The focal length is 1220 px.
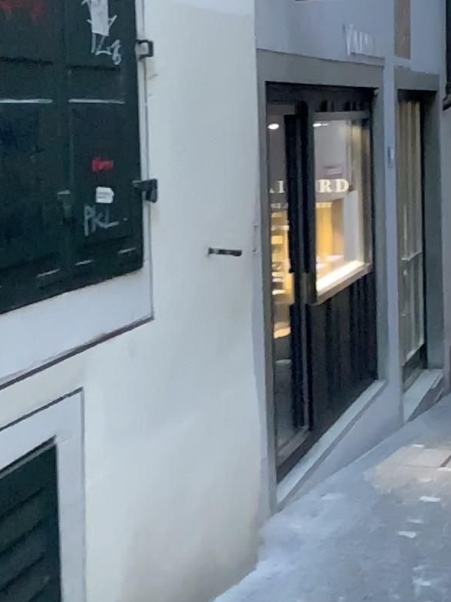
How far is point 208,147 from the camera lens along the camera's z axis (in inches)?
164

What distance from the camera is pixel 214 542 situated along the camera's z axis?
4469 millimetres

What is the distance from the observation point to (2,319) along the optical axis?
289 cm

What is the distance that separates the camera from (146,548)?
3.84 m

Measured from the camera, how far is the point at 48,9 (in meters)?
3.02

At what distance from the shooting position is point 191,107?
401 cm

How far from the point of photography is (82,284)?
3311 mm

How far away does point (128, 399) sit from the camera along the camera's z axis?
12.0 feet

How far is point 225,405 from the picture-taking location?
4476 millimetres
